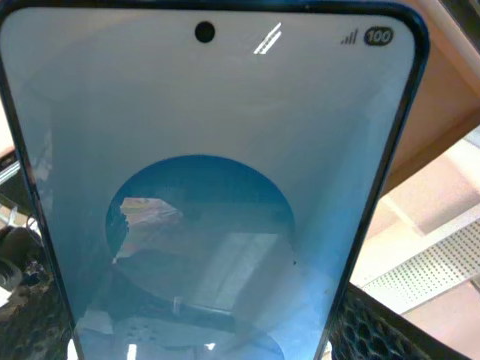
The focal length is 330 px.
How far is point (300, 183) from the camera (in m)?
0.07
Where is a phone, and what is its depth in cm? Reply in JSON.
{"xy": [207, 114], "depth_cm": 6.2}
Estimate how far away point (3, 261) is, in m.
0.45
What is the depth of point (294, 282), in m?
0.08
